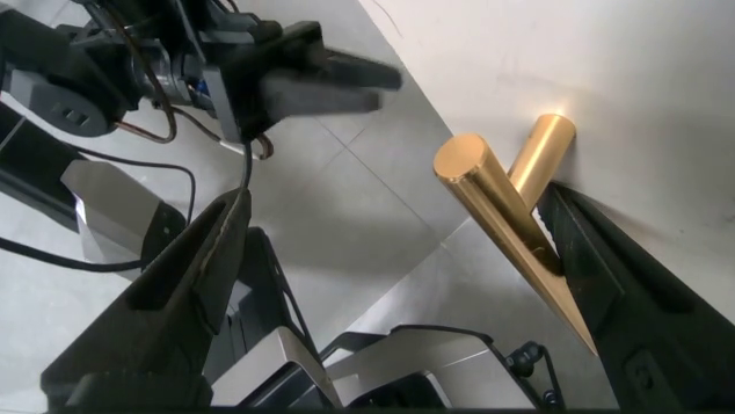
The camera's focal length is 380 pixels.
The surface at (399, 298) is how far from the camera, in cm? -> 95 centimeters.
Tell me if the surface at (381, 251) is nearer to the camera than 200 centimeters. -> Yes.
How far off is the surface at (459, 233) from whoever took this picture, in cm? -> 91 centimeters.
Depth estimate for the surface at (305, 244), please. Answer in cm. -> 78 centimeters.
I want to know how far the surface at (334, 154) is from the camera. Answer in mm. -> 650 millimeters.
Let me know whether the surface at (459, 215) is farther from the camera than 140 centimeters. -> No.
